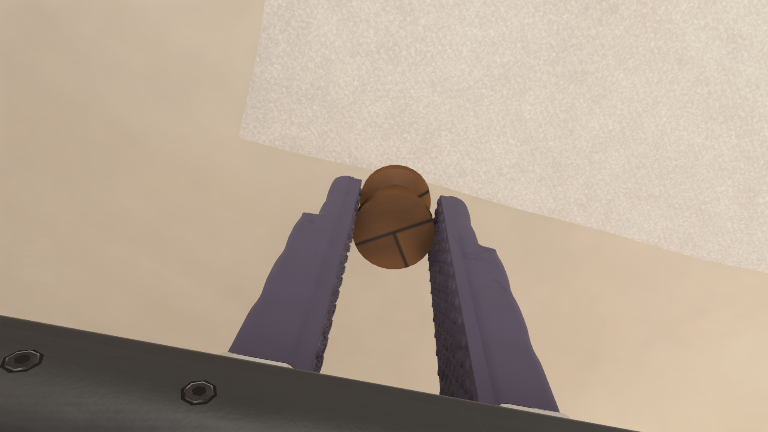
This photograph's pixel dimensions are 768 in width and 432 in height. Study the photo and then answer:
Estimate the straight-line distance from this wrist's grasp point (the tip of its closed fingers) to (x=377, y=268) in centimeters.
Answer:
24.9

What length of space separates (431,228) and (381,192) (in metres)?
0.02

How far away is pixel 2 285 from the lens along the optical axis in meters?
0.48

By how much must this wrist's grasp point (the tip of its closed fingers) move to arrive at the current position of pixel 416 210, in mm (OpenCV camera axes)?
(8, -1, -16)

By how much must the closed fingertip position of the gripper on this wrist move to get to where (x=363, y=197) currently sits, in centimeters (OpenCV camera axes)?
(-1.4, -0.7, 1.9)

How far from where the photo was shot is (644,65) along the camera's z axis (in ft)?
1.24

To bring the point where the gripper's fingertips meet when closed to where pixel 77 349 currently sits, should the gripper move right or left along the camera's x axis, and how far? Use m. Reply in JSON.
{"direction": "left", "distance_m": 0.049}

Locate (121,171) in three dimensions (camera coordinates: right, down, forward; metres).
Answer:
(-0.223, -0.038, 0.429)

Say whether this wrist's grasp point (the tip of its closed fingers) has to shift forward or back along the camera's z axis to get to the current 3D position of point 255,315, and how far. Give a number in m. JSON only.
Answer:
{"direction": "back", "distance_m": 0.103}

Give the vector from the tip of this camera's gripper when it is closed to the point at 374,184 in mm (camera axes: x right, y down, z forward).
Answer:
(-9, -13, 15)

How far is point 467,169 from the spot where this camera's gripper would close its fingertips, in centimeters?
21.8

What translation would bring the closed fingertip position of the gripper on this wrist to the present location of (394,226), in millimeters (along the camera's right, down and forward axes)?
(-1, 5, -13)

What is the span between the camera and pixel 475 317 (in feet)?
0.40

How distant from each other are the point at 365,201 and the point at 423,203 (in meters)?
0.02

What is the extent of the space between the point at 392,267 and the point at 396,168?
0.152ft

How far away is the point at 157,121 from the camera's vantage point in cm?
41.2

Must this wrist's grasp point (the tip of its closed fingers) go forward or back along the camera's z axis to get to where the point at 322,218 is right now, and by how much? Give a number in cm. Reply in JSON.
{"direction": "back", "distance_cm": 5.0}

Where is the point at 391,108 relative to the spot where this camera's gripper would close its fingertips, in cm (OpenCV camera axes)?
(0.1, -8.4, 19.0)

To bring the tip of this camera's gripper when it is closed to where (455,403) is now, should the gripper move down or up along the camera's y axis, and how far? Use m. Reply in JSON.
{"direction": "down", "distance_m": 0.030}

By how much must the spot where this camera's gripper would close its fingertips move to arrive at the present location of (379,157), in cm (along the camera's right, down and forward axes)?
(-0.8, -4.7, 20.5)
